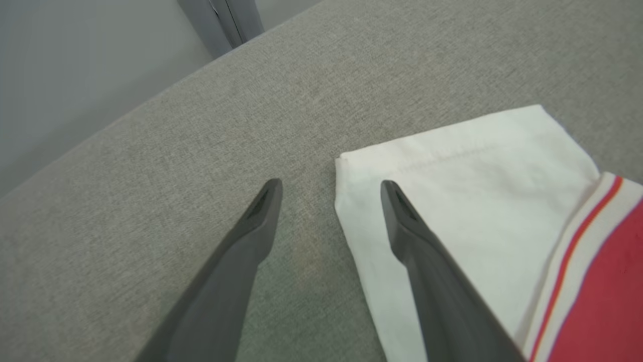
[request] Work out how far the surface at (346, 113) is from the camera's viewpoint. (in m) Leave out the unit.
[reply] 0.143
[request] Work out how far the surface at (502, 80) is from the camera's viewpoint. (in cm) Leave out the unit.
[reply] 15.1
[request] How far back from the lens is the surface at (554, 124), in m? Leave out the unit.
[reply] 0.141
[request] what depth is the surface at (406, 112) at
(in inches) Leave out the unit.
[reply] 5.6
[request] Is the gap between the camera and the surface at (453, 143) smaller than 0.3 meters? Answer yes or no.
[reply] yes
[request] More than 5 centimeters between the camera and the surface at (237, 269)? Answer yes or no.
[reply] yes
